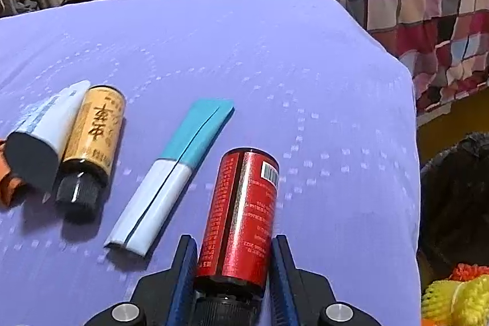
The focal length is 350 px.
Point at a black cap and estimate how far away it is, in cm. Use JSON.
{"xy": [224, 321], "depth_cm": 9.9}
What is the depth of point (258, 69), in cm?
20.5
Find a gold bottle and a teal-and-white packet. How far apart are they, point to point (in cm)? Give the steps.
Gold bottle: pixel (94, 140), depth ≈ 15.0 cm
Teal-and-white packet: pixel (171, 174), depth ≈ 14.7 cm
Difference across the image ≈ 4.0 cm
Depth difference = 15.0 − 14.7 = 0.3 cm
Distance = √(difference across the image² + depth difference²) = √(4.0² + 0.3²) = 4.0 cm
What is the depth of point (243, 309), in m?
0.102
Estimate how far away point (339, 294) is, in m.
0.117
